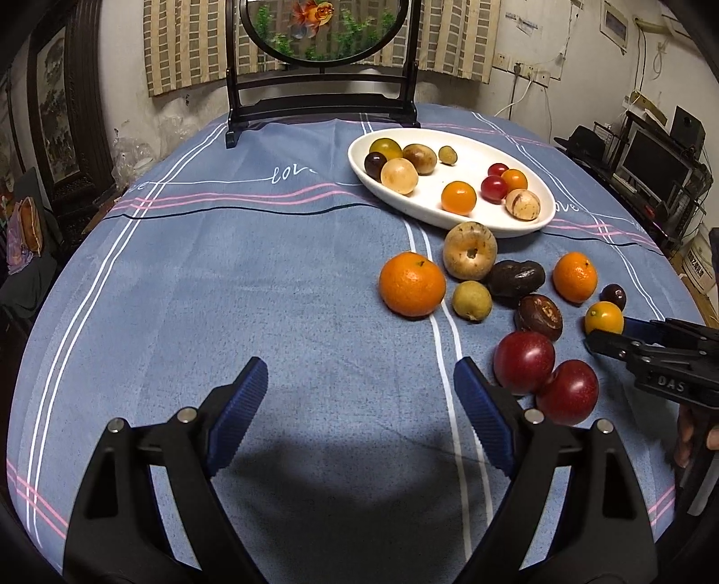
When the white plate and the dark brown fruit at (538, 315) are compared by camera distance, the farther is the white plate.
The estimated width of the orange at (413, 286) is 0.042m.
